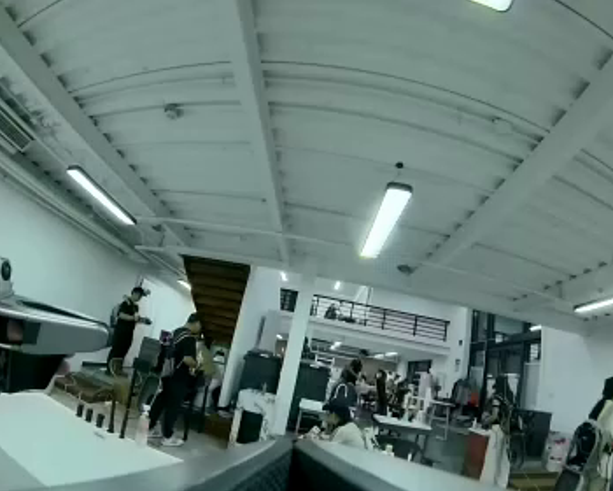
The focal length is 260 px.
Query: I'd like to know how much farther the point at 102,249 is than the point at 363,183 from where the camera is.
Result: Looks like 1.73 m.
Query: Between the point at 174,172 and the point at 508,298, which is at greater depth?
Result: I think the point at 508,298.
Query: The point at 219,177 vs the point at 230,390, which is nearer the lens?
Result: The point at 219,177 is the nearer one.
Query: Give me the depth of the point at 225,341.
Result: 4.79 m or so.
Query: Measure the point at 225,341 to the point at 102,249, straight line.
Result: I get 2.92 m.
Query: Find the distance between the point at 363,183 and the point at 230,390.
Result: roughly 3.30 m
